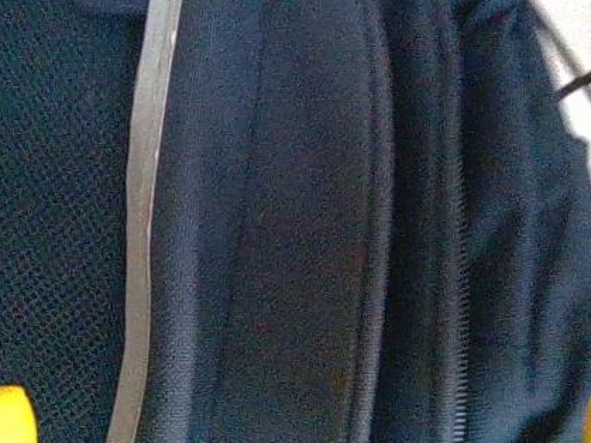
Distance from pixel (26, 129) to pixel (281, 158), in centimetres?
Approx. 6 centimetres.
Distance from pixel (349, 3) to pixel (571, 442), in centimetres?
Approx. 12 centimetres.
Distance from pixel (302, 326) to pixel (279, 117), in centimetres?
Approx. 5 centimetres.
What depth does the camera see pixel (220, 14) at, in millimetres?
Approx. 130 millimetres.
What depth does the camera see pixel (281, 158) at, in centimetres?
Approx. 13 centimetres.
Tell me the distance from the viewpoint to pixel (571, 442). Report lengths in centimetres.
Approx. 14 centimetres.
